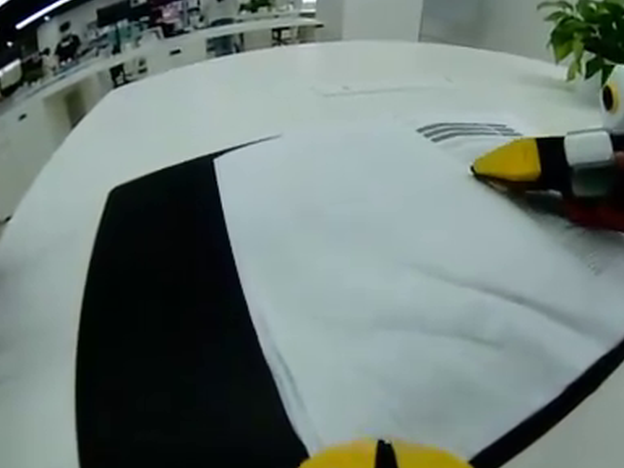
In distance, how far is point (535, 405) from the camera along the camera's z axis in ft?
0.345

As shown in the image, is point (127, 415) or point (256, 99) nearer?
point (127, 415)

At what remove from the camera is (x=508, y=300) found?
149 millimetres

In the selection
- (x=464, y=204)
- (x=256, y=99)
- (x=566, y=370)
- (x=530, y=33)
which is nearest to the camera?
(x=566, y=370)

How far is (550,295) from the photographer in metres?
0.147

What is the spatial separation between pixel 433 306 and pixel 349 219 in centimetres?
8.2

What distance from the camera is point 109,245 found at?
0.226m

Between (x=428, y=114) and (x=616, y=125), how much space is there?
212 millimetres

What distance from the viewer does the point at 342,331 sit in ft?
0.491

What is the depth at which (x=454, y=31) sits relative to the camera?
271.3 centimetres

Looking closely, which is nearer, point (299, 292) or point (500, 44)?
point (299, 292)

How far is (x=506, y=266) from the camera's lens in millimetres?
167

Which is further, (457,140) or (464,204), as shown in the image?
(457,140)

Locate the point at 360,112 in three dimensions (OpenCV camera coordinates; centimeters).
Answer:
(5.2, -14.4, 38.2)

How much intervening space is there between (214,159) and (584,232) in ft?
1.027

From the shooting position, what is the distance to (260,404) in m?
0.128

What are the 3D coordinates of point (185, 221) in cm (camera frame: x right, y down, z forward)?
(-9.2, -1.1, 23.6)

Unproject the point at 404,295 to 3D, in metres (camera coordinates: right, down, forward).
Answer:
(0.045, 0.030, 0.161)

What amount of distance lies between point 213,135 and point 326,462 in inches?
13.67

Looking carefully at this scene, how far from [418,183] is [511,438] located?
18.2 cm

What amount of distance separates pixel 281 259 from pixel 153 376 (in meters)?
0.094

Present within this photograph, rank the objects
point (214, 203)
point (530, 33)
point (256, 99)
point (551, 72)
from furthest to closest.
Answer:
point (530, 33), point (551, 72), point (256, 99), point (214, 203)

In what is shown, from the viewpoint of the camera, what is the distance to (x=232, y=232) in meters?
0.217
